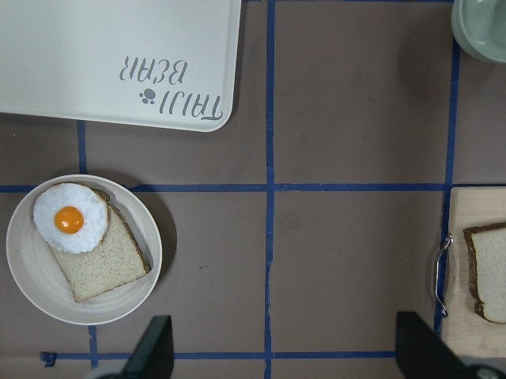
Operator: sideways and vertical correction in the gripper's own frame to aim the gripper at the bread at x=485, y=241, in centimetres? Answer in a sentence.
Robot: The in-plane displacement from the gripper axis to the bread at x=485, y=241 amounts to 28.7 centimetres to the right and 4.4 centimetres down.
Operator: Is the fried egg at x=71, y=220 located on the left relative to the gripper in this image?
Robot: yes
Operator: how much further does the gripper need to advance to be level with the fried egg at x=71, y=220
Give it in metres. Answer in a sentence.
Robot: Projected onto the approach axis, the distance from the fingertips to the fried egg at x=71, y=220 comes to 0.295 metres.
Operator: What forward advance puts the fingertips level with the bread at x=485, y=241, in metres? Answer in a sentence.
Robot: Along the tool axis, the bread at x=485, y=241 sits beyond the tool tip by 0.313 metres.
